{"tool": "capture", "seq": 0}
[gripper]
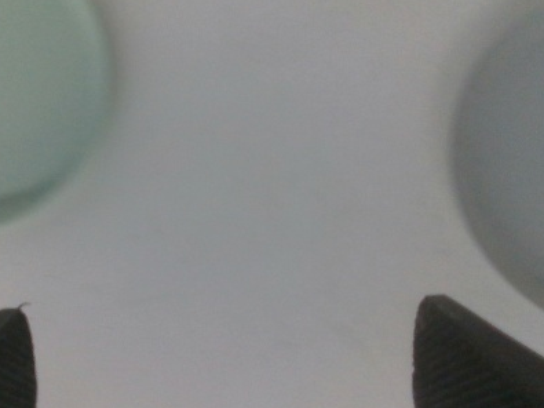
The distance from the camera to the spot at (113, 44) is 0.376 m.
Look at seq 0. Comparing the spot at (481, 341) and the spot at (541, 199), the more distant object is the spot at (541, 199).
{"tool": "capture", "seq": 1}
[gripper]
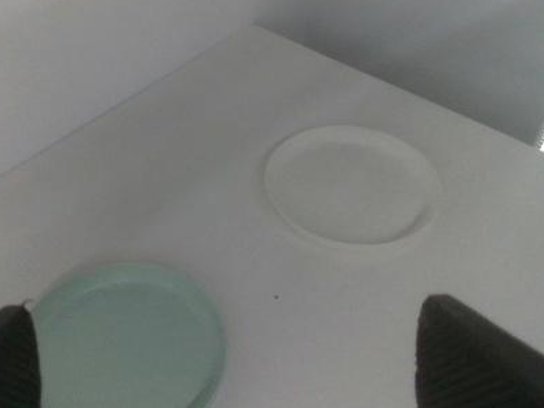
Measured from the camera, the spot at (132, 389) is 0.541 m away.
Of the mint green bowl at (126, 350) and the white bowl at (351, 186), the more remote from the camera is the white bowl.
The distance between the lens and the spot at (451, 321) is 0.108 m.
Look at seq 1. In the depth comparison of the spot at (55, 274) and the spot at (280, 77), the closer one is the spot at (55, 274).
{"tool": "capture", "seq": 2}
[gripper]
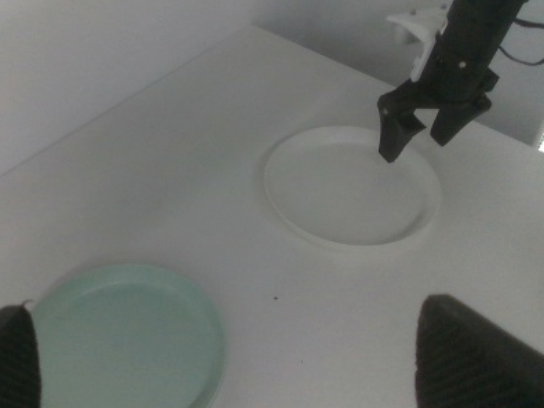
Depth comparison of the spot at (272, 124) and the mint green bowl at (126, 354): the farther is the spot at (272, 124).
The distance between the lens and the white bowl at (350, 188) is 0.708 m.
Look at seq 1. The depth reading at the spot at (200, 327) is 0.593 m.
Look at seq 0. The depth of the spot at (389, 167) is 0.368 m.
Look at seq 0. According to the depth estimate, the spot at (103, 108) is 0.372 m from the camera.
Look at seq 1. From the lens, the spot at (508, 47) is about 0.863 m away.
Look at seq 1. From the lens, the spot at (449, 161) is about 0.755 m away.
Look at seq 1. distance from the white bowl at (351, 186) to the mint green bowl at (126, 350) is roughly 0.304 m
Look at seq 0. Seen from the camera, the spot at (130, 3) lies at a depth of 0.379 m.
